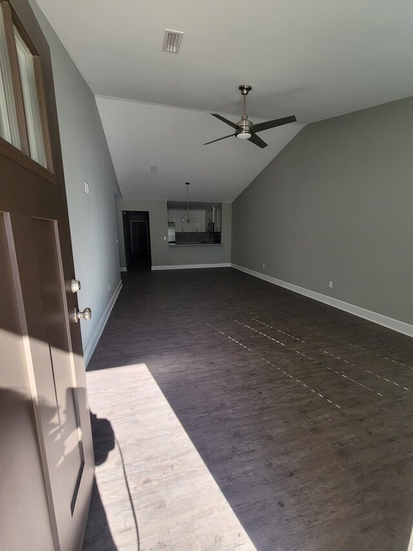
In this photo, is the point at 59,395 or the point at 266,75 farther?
the point at 266,75

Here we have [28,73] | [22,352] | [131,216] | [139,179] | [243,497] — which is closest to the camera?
[22,352]

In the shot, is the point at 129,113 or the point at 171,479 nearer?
the point at 171,479

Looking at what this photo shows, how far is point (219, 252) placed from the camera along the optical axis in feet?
28.4

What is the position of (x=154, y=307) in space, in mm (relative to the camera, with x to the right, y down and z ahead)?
(-933, 568, 4355)

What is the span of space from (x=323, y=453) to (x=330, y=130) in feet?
15.0

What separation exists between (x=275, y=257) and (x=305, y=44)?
4.16 m

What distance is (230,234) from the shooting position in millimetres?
8484

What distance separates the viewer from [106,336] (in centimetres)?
314

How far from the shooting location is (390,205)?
331 cm

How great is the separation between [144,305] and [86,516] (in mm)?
3449

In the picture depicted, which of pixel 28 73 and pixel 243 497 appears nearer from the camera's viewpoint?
pixel 28 73

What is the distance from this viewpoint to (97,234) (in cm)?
331

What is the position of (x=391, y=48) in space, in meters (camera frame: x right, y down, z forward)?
(1.64, -2.01, 2.16)

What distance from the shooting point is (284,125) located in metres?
4.56

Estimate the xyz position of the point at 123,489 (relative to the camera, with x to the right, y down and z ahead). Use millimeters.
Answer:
(-446, 1148, 1303)

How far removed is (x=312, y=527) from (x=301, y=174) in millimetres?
5101

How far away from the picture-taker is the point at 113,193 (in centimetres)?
525

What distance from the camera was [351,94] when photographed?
3.05 meters

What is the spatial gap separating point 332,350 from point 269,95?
129 inches

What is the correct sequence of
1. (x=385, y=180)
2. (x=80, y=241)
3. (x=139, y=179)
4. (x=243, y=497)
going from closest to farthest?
1. (x=243, y=497)
2. (x=80, y=241)
3. (x=385, y=180)
4. (x=139, y=179)

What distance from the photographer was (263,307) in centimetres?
430

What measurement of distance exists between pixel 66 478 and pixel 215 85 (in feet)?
12.1
